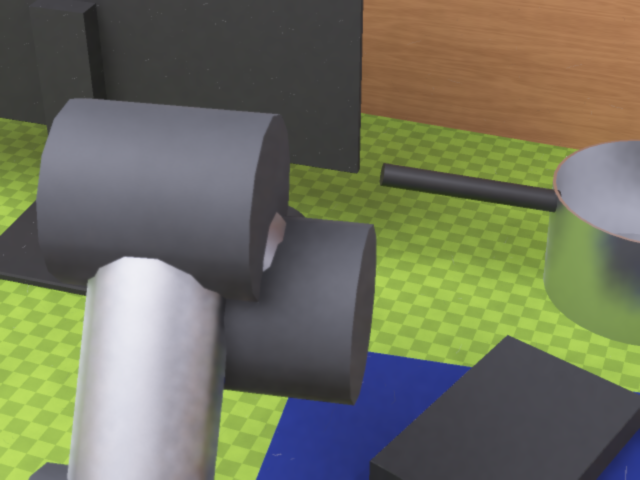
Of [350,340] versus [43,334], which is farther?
[43,334]

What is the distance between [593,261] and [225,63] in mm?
384

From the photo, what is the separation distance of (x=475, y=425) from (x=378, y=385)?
118 mm

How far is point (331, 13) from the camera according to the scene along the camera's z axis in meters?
0.982

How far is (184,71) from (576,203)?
42.9 cm

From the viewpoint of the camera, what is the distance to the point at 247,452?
37.67 inches

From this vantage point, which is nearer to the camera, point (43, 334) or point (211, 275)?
point (211, 275)

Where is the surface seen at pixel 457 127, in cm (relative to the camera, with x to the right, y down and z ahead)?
(17.3, -14.1, 143.4)

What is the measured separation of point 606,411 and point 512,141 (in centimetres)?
52.7

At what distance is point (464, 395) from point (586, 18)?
0.540 meters

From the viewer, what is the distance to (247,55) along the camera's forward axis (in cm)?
102.9

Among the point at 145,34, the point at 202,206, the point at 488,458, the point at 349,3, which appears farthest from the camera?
the point at 145,34

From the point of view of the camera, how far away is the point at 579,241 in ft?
3.468

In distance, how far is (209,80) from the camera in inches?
41.56

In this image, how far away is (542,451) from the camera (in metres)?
0.913

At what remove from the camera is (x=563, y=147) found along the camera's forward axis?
139.6 cm

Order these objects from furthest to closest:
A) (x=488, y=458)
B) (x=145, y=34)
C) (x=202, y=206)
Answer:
1. (x=145, y=34)
2. (x=488, y=458)
3. (x=202, y=206)

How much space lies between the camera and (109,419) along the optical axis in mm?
589

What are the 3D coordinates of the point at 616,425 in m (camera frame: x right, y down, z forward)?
(0.244, 0.152, 0.938)

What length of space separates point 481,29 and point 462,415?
0.571 meters

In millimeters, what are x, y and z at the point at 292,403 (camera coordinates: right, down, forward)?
(-24, 144, 1007)

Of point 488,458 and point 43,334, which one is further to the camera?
point 43,334

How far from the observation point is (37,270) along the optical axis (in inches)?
45.71
